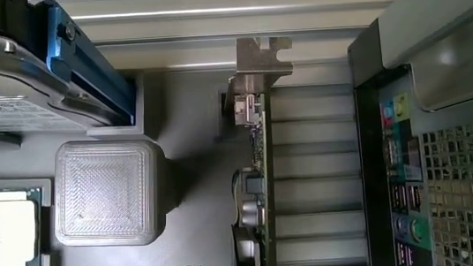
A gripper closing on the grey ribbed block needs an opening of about twenty-nine millimetres.
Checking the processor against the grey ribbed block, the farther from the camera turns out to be the processor.
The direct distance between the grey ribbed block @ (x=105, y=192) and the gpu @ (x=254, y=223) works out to eighty-six millimetres.
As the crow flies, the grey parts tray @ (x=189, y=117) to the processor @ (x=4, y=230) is one hundred thirty-six millimetres.
